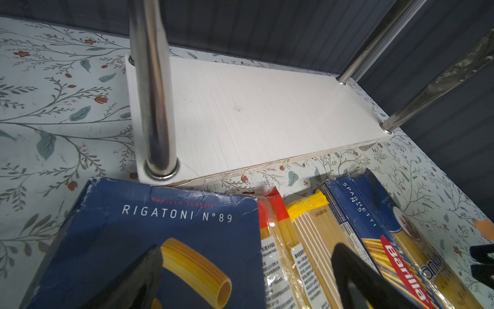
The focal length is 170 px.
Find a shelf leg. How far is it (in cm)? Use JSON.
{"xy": [152, 93], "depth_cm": 9.2}
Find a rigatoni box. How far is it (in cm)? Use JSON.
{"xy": [149, 214], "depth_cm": 13.8}
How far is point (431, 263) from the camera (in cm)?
26.8
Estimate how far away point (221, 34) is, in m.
0.466
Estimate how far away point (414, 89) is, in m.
0.613
